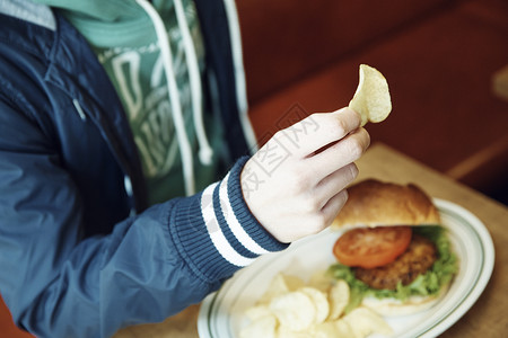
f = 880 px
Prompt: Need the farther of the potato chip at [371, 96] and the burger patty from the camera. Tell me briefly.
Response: Looks like the burger patty.

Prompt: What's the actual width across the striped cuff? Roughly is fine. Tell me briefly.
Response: 3 inches, roughly.

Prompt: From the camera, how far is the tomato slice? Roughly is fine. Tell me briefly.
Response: Somewhere near 36 inches.

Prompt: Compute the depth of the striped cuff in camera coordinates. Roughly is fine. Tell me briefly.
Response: About 31 inches.

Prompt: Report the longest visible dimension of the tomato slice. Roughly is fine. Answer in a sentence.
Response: I make the tomato slice about 3 inches.

